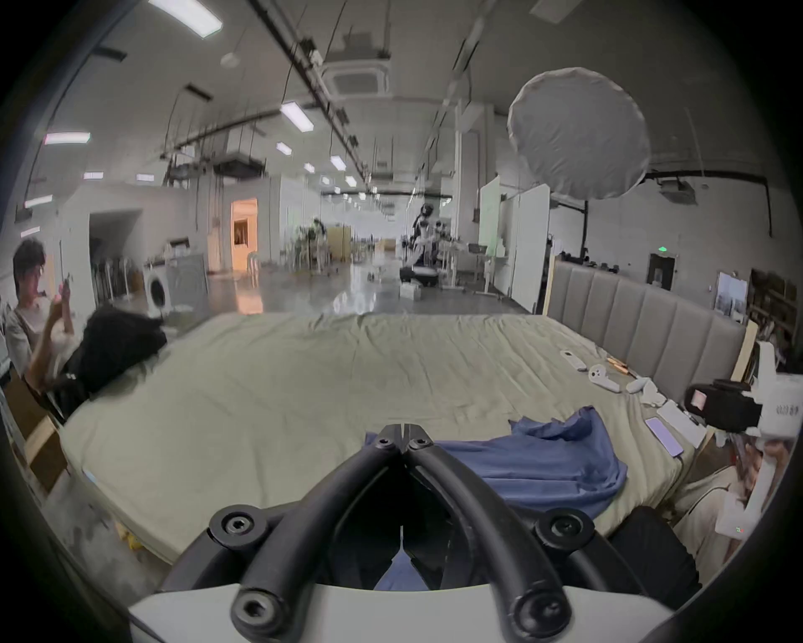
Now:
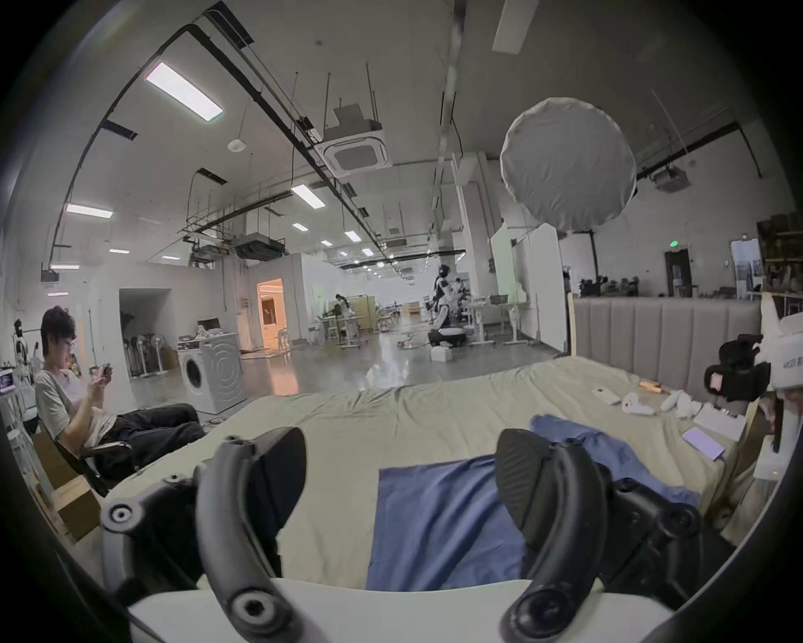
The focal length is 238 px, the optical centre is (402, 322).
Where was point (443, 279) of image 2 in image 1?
[424, 219]
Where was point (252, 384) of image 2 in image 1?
[217, 304]
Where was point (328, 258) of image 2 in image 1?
[309, 183]
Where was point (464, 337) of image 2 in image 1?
[436, 279]
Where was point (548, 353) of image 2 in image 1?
[517, 311]
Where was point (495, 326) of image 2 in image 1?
[468, 274]
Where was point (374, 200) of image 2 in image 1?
[366, 131]
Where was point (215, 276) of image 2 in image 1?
[189, 194]
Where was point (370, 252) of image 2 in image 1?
[354, 182]
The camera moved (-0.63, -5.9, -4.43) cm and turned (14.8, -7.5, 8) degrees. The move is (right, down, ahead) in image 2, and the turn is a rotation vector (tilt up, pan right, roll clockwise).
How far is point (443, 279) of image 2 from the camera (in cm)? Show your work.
In image 1: (424, 219)
Lens distortion: small
With the camera's turn undone = (424, 219) rotated by (-14.8, 7.5, -8) degrees = (443, 281)
Disparity in y = 281 - 279 = 2 px, too small to triangulate
Depth ~ 447.8 cm
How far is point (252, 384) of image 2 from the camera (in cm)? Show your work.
In image 1: (217, 304)
Lens distortion: too large to triangulate
Depth ~ 330.0 cm
